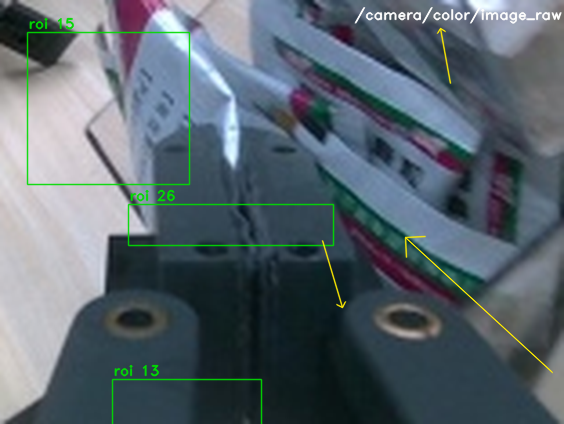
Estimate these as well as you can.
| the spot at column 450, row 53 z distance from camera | 14.7 cm |
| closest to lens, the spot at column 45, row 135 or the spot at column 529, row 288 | the spot at column 529, row 288 |
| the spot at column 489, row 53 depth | 12.9 cm |
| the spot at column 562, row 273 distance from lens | 19.5 cm |
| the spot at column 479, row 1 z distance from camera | 12.3 cm |
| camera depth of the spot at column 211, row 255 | 8.2 cm |
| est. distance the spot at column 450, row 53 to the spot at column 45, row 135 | 25.7 cm |
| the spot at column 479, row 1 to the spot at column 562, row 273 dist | 9.2 cm |
